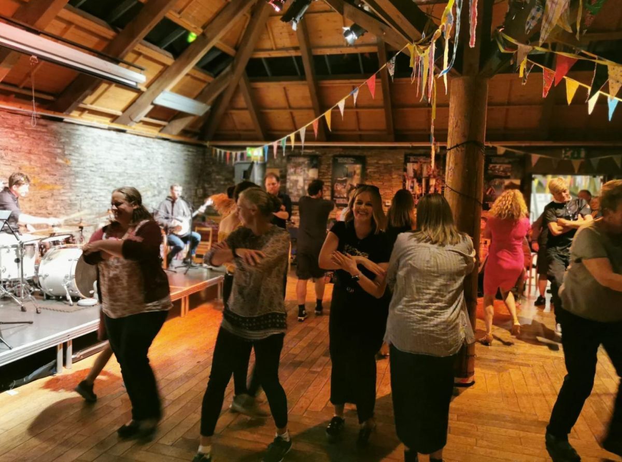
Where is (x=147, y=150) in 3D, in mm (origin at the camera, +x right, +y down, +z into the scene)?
(-3257, -1595, 8789)

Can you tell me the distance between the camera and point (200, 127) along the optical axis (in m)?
10.2

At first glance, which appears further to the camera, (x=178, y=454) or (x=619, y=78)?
(x=619, y=78)

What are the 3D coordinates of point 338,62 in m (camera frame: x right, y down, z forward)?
(0.53, -3.29, 8.63)

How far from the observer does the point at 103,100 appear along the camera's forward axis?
24.1 ft

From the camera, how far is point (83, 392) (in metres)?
3.02

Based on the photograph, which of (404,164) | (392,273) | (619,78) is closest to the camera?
(392,273)

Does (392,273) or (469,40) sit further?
(469,40)

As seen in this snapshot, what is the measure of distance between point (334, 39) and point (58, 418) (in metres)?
7.30

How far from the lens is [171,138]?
30.6 ft

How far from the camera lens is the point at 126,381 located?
8.34ft

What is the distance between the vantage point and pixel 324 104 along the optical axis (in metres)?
9.07

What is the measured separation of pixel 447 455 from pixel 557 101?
24.4ft

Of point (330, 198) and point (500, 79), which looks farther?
point (330, 198)

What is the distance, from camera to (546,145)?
8.37 meters

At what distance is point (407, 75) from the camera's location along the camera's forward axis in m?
8.18

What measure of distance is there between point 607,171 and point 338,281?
8073 mm

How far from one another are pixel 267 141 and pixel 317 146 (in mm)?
1162

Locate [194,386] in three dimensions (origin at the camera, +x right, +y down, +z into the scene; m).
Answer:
(-0.88, 1.18, 3.35)

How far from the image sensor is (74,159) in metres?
7.21

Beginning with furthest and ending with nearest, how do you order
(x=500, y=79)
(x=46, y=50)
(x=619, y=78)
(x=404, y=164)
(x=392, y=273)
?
(x=404, y=164)
(x=500, y=79)
(x=46, y=50)
(x=619, y=78)
(x=392, y=273)

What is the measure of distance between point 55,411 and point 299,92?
743 cm

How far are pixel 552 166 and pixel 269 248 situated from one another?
27.5ft
